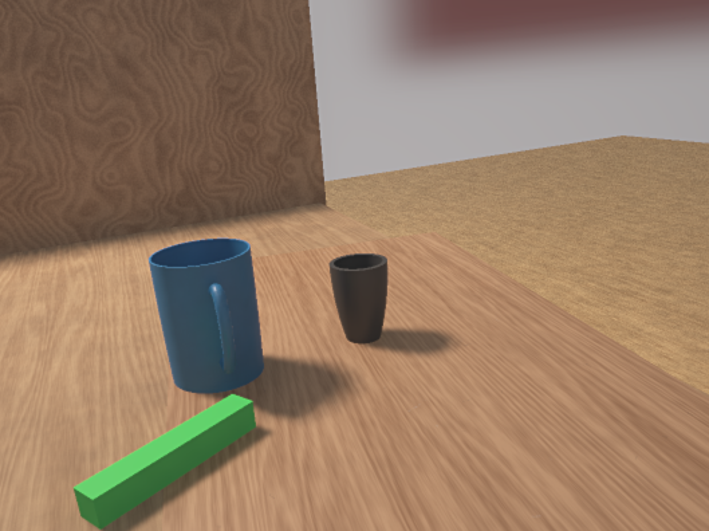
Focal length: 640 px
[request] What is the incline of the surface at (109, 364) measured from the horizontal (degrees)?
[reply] 0
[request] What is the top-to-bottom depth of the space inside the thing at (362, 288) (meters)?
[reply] 0.07
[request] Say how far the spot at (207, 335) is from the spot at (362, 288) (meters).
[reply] 0.14
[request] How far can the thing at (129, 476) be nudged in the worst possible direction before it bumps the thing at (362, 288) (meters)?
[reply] 0.15
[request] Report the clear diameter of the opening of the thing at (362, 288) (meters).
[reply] 0.04
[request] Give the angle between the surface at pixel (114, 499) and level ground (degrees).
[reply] 90
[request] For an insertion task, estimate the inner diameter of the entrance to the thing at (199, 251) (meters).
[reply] 0.08
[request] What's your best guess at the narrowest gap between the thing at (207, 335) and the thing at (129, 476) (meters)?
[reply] 0.03
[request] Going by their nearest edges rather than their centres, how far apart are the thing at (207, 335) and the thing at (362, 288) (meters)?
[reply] 0.07
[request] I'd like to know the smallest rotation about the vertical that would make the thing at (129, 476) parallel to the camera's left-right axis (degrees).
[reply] 54
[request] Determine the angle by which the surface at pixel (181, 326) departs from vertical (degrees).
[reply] 1
